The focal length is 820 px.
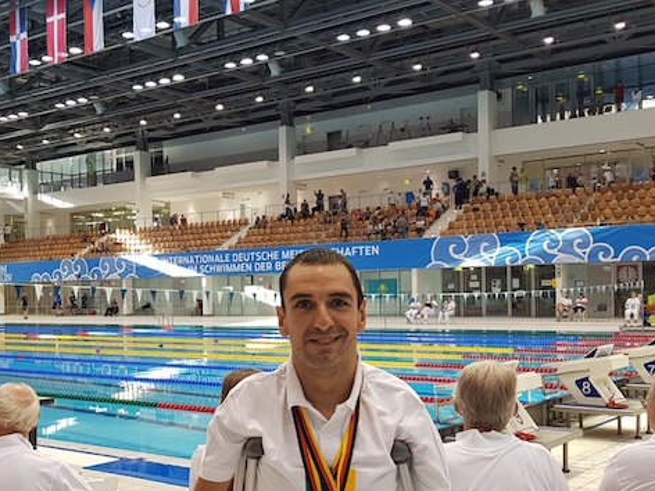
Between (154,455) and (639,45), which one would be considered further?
(639,45)

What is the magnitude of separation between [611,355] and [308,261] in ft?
28.1

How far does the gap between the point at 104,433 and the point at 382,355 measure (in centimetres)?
835

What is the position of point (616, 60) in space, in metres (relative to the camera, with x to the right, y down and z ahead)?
(9.32, -5.95, 28.11)

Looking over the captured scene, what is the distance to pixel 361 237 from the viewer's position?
27612mm

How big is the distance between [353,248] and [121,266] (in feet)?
33.5

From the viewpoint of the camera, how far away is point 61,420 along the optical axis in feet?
34.9

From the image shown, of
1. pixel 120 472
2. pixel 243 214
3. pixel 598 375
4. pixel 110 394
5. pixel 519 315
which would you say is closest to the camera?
pixel 120 472

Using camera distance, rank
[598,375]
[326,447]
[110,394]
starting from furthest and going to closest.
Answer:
[110,394] → [598,375] → [326,447]

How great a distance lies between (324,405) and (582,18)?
24.7 meters

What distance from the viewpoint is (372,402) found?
1755mm

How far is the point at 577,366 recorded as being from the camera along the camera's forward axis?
8.95m

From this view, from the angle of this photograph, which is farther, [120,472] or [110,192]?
[110,192]

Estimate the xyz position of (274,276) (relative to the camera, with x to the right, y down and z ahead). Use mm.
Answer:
(-1980, 1161, 30115)

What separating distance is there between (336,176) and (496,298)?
10194mm

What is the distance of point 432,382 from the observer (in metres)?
12.9

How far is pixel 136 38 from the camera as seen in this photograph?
1369 centimetres

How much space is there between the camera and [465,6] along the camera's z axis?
21.0 metres

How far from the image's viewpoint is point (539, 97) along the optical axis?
2960 centimetres

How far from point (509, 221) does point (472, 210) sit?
1.75m

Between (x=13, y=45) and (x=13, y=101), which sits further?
(x=13, y=101)

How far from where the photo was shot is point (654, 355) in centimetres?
1055

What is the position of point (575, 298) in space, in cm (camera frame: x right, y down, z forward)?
(706, 157, 2422)
